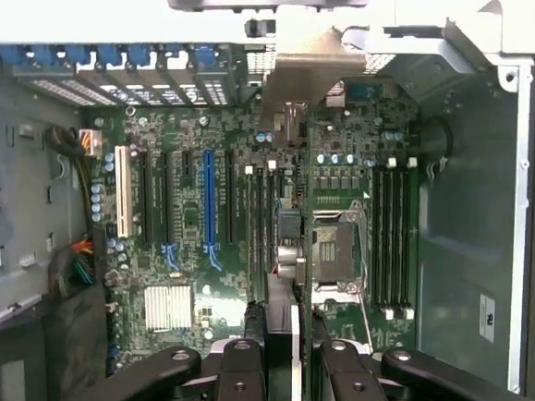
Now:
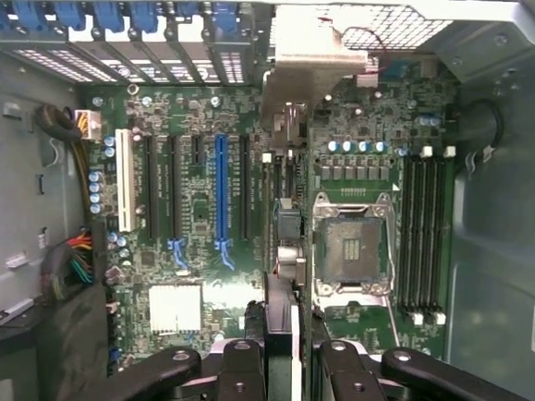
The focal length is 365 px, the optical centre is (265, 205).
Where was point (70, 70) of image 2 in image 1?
[76, 96]
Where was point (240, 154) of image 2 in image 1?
[226, 167]
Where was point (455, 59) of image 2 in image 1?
[408, 82]
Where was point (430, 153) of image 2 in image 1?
[394, 164]
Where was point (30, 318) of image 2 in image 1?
[38, 310]
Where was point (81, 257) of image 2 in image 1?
[84, 260]
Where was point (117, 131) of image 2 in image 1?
[116, 148]
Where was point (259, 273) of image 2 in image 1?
[244, 274]
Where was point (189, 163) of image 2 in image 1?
[181, 175]
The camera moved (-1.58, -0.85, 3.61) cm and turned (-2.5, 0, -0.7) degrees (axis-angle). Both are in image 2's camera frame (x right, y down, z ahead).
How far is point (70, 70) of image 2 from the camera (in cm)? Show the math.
Match in image 1: (76, 96)
Lens distortion: small
Without the rotation = (76, 96) rotated by (2.5, 0, 0.7) degrees = (75, 76)
Disparity in y = 76 - 70 = 6 px, too small to triangulate
Depth ~ 25.9 cm
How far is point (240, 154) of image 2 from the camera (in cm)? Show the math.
Match in image 1: (226, 167)
Lens distortion: small
Without the rotation = (226, 167) rotated by (2.5, 0, 0.7) degrees = (226, 150)
Disparity in x = 226 - 240 = -14 px
Pixels from centre = 226 - 265 = -39 px
Depth = (focal length * move right - pixels from centre * move ahead) / disparity = (365 * (-1.58) - (-39) * 3.61) / (-14) = (-576.7 - (-140.79)) / (-14) = -435.91 / (-14) = 31.1 cm
